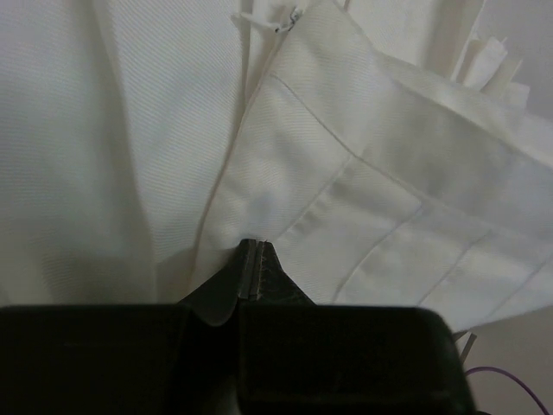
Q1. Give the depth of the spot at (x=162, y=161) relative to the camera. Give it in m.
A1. 0.109m

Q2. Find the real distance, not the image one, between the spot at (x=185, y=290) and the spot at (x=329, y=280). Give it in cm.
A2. 8.7cm

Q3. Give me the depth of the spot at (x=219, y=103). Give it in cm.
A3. 12.1cm

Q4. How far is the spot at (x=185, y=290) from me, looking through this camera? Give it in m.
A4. 0.136m

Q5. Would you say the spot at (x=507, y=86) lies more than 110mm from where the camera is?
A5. yes

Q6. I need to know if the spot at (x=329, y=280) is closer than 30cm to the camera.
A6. yes

